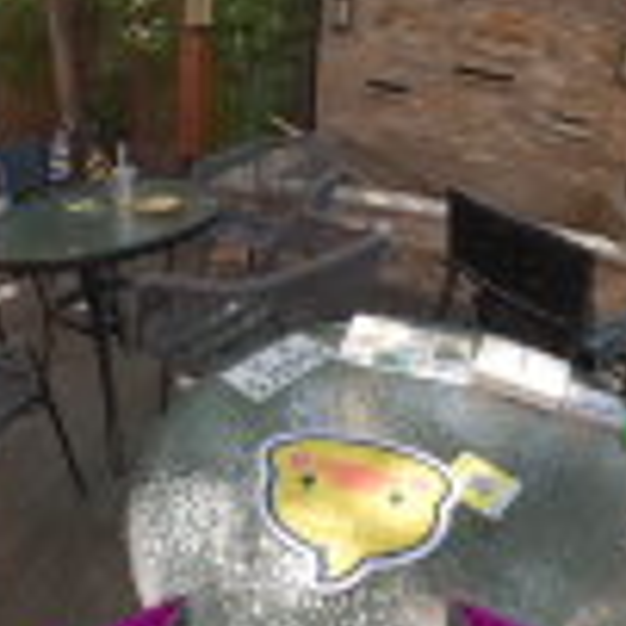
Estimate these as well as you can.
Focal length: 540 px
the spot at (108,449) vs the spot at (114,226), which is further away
spot at (108,449)
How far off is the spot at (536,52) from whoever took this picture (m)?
3.60
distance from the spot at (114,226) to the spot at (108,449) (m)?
0.73
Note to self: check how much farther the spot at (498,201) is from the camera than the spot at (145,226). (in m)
2.71
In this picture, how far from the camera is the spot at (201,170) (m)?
2.25
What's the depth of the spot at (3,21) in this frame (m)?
3.75
